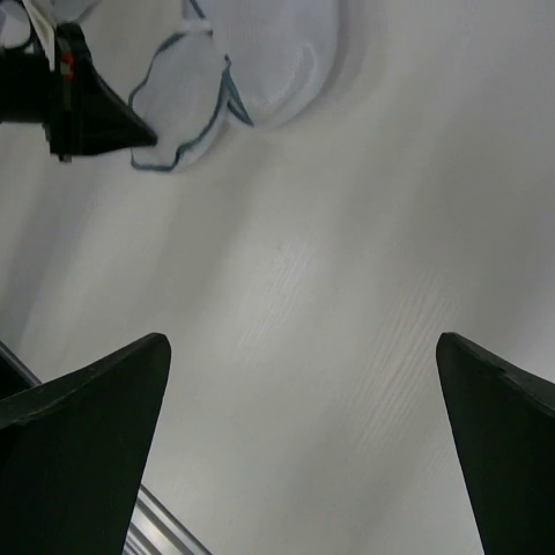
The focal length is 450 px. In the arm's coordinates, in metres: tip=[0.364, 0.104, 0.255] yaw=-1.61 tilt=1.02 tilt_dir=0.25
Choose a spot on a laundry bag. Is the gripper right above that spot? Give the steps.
Laundry bag: at (266, 57)
Going straight down, the gripper lands at: (430, 330)
Error right in the image: about -0.150 m
Error up in the image: about 0.261 m
Image right, in the arm's axes = (cos(yaw), sin(yaw)) = (cos(-1.61), sin(-1.61)) = (-0.039, -0.999)
Image up, in the arm's axes = (-sin(yaw), cos(yaw)) = (0.999, -0.039)
Move = error right * image right + error up * image up = -0.150 * (-0.039, -0.999) + 0.261 * (0.999, -0.039) = (0.267, 0.140) m
Goal = tip + move = (0.364, 0.104) + (0.267, 0.140) = (0.631, 0.244) m
Distance to move = sqrt(0.267^2 + 0.140^2) = 0.301 m
Lined up (within 0.02 m)? 0.301 >= 0.02, so no
